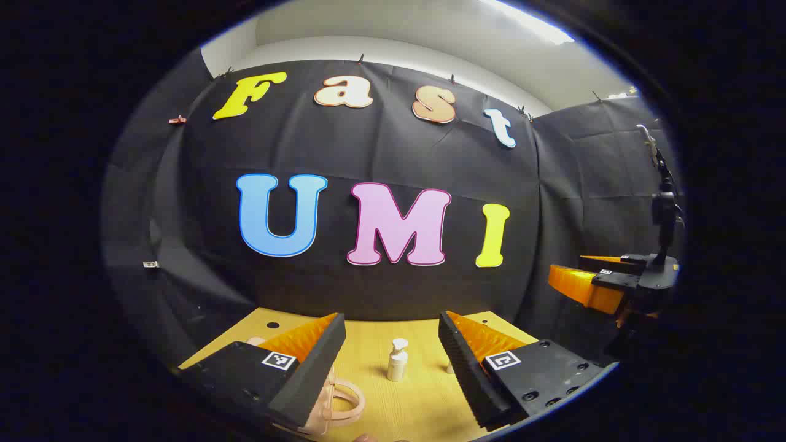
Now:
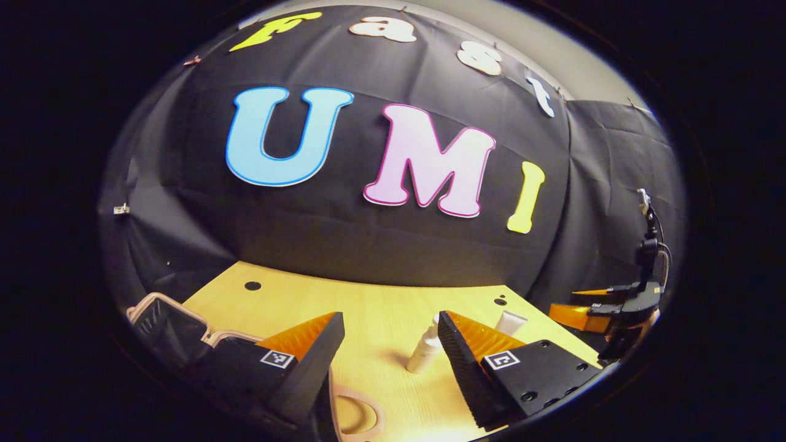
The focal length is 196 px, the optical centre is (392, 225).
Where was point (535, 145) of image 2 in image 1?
[496, 183]
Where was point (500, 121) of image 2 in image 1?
[456, 171]
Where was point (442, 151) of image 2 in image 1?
[403, 217]
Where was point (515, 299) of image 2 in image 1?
[500, 323]
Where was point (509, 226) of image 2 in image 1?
[478, 264]
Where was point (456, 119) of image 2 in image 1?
[413, 184]
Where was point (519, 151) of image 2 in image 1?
[479, 196]
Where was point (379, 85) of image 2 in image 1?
[346, 164]
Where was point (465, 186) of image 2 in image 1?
[428, 241]
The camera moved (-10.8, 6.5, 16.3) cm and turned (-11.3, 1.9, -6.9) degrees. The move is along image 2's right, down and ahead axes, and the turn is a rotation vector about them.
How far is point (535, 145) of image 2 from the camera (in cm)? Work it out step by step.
In image 1: (496, 183)
Lens distortion: too large to triangulate
Depth ≈ 55.4 cm
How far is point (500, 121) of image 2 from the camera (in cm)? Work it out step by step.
In image 1: (456, 171)
Lens distortion: too large to triangulate
Depth ≈ 49.6 cm
